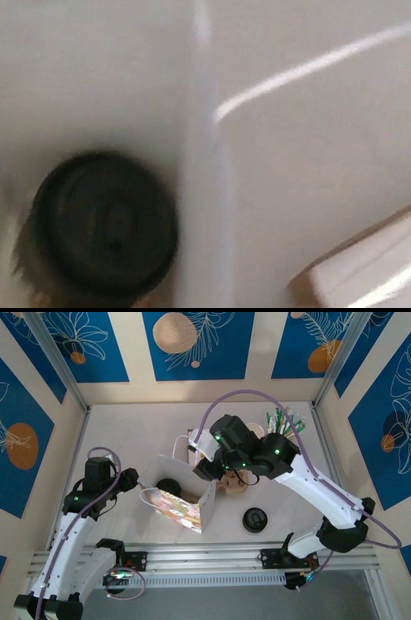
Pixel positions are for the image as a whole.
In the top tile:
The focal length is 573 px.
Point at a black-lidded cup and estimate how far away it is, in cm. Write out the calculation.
Location: (102, 228)
Edges: (42, 182), (154, 287)
Apparent span = √((154 − 42)² + (287 − 182)²) = 154 px
Physical span ≈ 8.4 cm
Depth = focal length × physical span ÷ apparent span = 573 × 8.4 ÷ 154 = 31.3 cm
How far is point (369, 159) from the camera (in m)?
0.488
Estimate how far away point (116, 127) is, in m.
0.302
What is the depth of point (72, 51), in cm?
24.5
